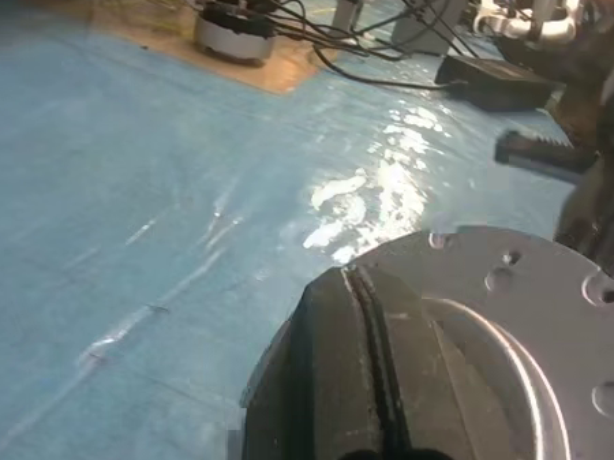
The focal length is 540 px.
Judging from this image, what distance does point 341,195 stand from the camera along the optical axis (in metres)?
0.368

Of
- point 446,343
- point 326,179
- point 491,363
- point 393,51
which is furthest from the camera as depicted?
point 393,51

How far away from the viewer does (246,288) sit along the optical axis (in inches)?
9.88

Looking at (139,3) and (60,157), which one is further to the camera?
(139,3)

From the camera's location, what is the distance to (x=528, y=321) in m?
0.107

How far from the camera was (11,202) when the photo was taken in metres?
0.254

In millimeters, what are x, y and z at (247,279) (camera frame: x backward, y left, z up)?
(-258, 28, -23)

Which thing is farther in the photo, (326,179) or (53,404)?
(326,179)

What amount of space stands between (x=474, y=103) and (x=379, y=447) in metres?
0.747

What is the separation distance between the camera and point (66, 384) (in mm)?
176

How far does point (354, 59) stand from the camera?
762 mm

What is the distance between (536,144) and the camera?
0.230 m

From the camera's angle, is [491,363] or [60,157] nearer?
[491,363]

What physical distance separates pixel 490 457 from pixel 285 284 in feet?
0.668

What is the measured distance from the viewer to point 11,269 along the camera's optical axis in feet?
0.705

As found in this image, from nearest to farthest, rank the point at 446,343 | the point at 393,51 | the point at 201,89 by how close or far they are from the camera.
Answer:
the point at 446,343 → the point at 201,89 → the point at 393,51

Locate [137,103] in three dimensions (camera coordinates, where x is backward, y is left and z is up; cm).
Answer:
(-40.6, 12.9, 9.7)

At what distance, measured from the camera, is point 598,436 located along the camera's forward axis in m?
0.093

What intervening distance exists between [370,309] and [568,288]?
0.050m

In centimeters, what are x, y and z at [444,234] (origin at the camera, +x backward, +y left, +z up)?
(-12.8, -3.2, -0.1)

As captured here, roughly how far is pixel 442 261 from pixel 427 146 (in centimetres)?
41.7
